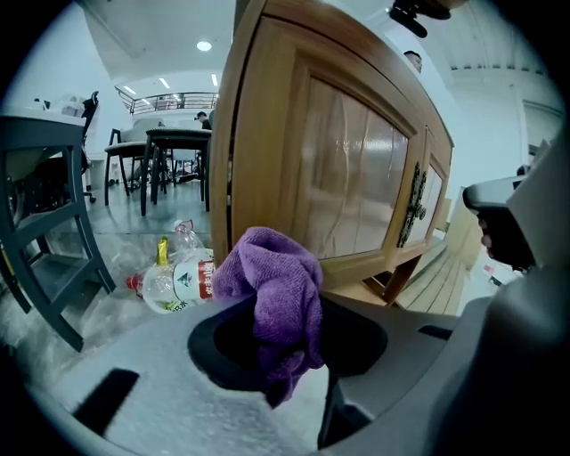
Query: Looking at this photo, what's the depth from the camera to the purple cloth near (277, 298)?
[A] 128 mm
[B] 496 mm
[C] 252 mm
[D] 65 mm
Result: [D] 65 mm
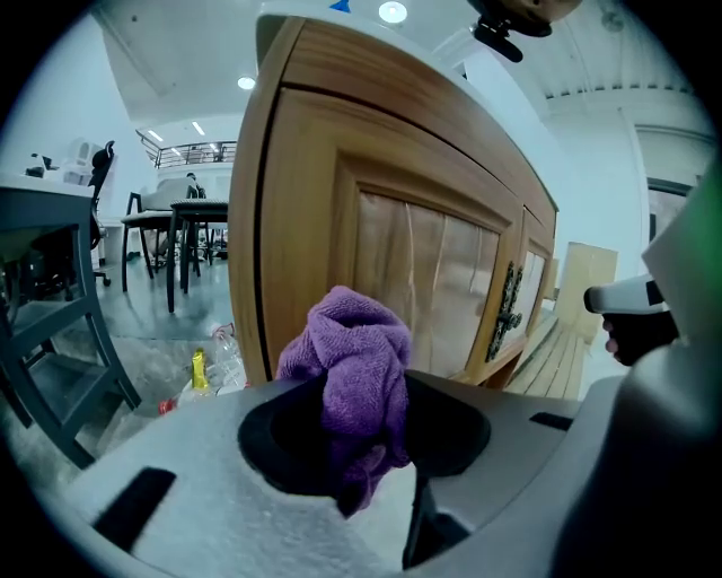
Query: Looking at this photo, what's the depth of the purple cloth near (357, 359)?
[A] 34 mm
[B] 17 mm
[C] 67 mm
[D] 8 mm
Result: [C] 67 mm
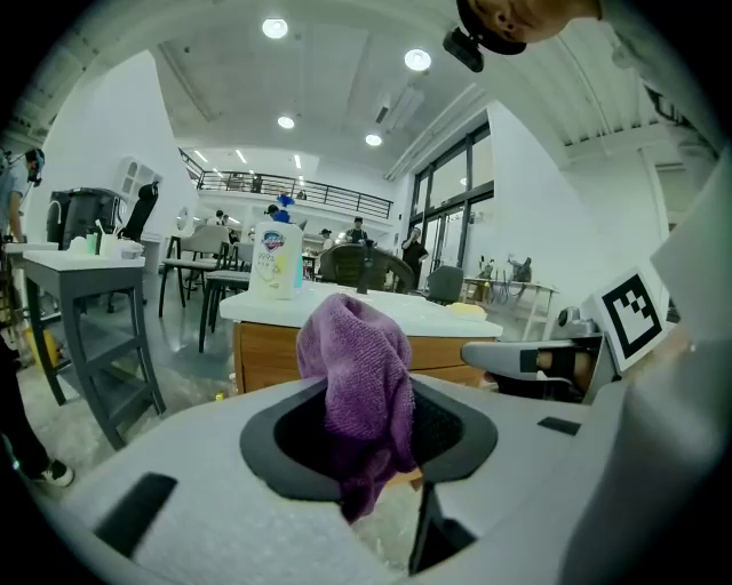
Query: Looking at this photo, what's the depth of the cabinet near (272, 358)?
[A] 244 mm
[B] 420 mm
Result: [A] 244 mm
